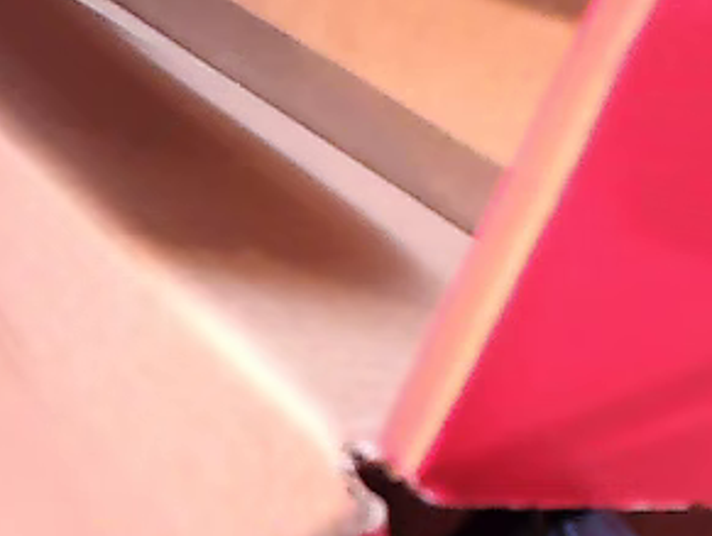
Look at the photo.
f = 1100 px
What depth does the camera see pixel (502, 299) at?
Approx. 8.7 cm
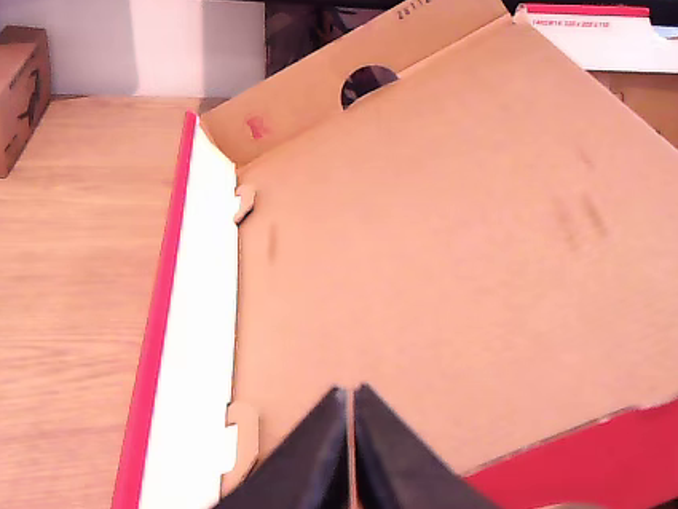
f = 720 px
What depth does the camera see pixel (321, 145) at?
Approx. 44.6 cm
